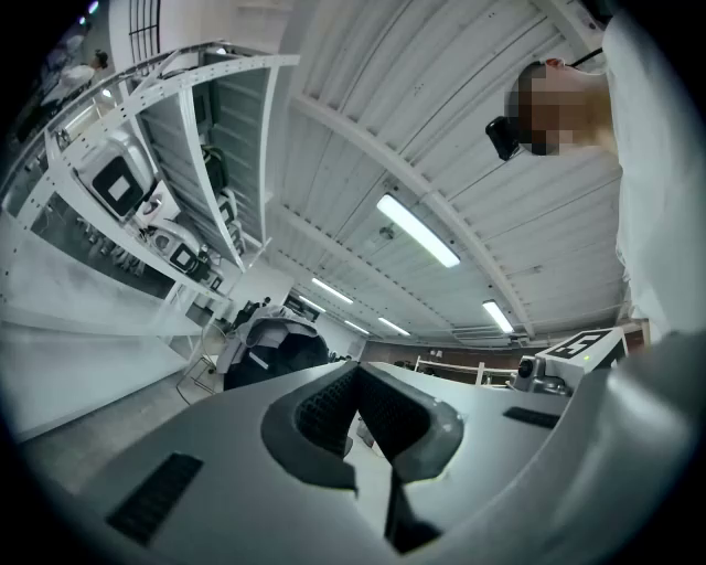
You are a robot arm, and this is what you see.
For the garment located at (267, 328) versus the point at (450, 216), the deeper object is the point at (450, 216).
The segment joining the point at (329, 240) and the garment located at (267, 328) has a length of 2.73m.
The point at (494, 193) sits 1.23m from the camera.
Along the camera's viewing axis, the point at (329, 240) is 3.03m out.
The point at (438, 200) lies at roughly 1.48m from the camera.
